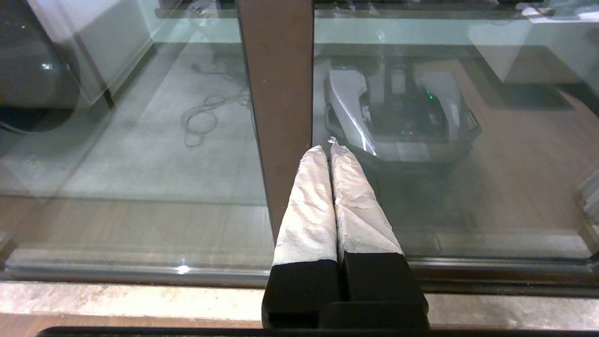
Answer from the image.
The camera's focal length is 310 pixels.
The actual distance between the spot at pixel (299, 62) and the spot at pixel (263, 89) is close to 34 mm.
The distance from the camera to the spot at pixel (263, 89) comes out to 229 mm.
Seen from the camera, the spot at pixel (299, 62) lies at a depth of 215 mm.
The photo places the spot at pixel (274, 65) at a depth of 215 mm.
